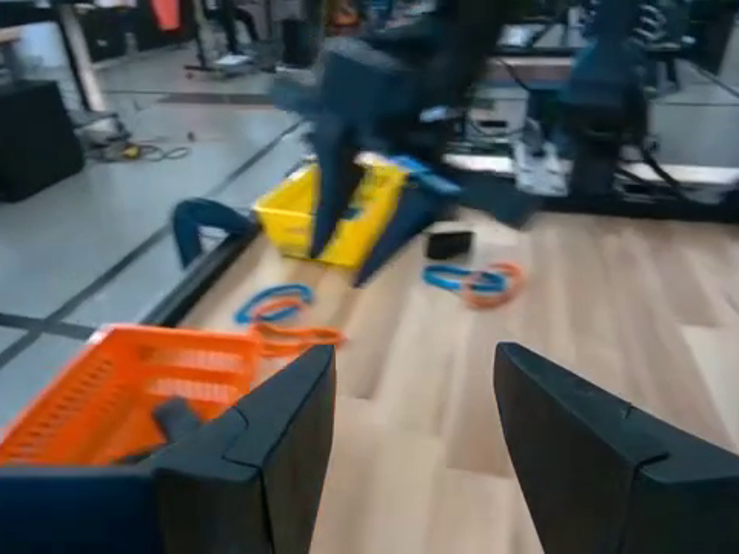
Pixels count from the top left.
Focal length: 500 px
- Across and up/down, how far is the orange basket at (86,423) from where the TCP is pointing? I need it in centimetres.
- About 18.9 cm to the left and 13.1 cm down.
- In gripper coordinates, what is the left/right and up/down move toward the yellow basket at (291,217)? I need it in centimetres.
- Aligning the claw with the yellow basket at (291,217) in the end effector's frame takes 9.2 cm to the left and 5.1 cm down.
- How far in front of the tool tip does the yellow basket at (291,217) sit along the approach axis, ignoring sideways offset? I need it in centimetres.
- That'd be 37.3 cm.
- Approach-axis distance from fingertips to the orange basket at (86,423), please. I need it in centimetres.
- Roughly 15.9 cm.
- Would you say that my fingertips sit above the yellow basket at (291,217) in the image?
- No.
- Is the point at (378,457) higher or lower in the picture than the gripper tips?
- The point at (378,457) is lower in the picture.
